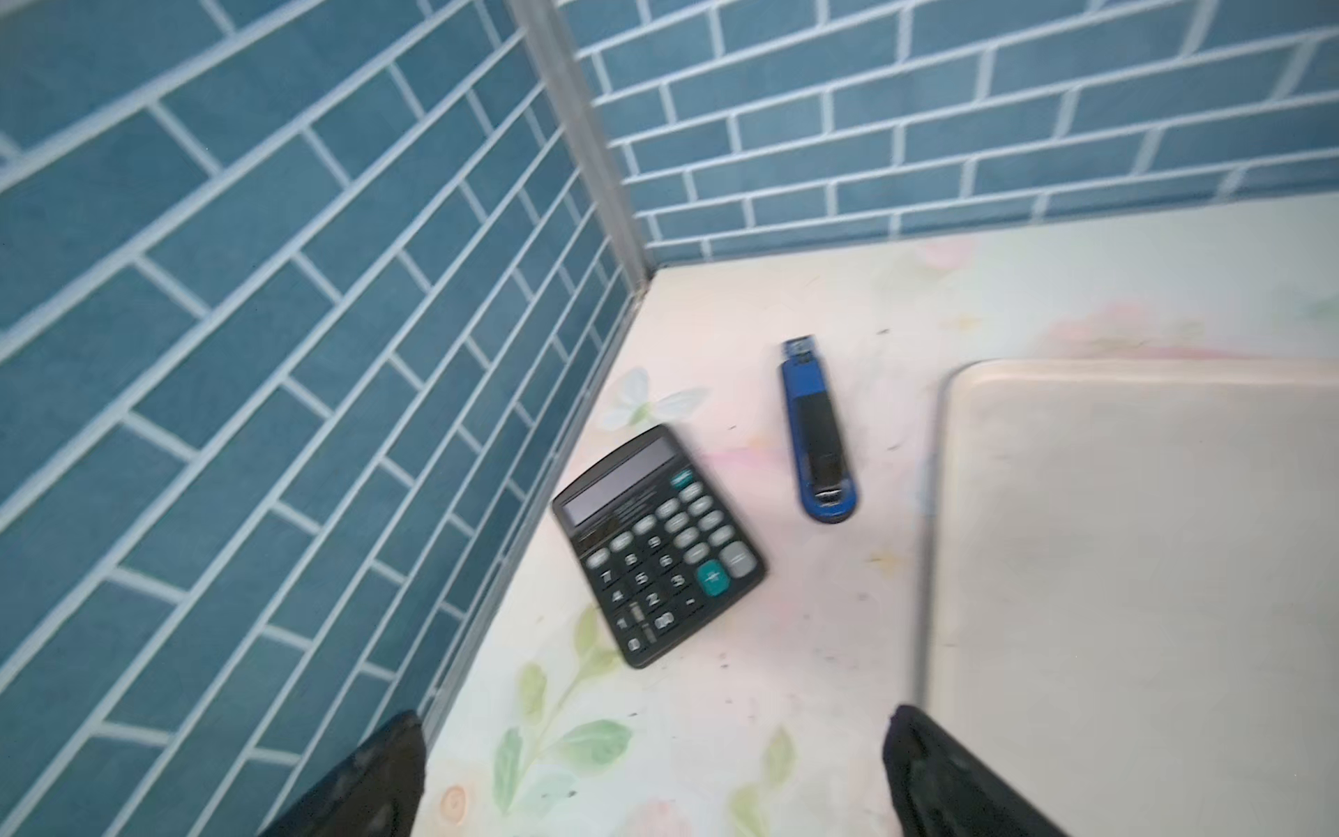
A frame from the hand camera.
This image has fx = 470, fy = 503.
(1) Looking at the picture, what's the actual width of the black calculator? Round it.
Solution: 5 in
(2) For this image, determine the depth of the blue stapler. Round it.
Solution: 12 in
